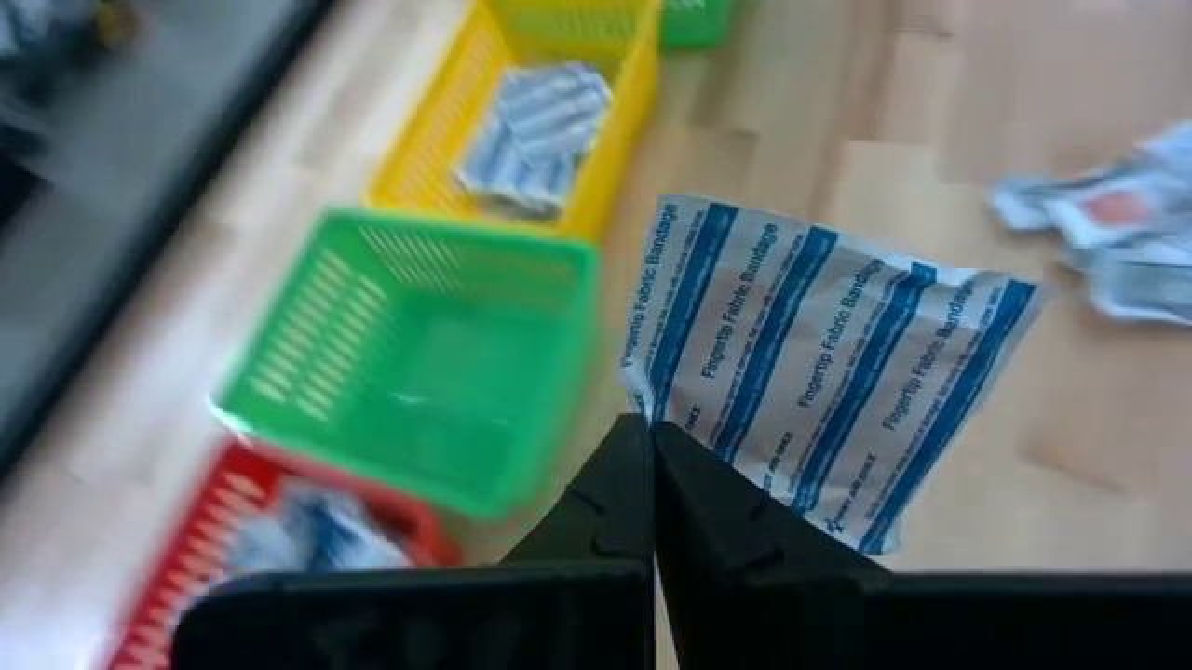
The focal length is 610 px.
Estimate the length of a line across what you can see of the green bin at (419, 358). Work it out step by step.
Physical size ≈ 11.2 cm
Edge pixels: (369, 478), (455, 226)
Size in the image = sqrt((455 - 369)^2 + (478 - 226)^2) = 266 px
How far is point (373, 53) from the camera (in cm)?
43.8
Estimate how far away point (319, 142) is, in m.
0.412
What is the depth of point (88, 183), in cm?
210.4
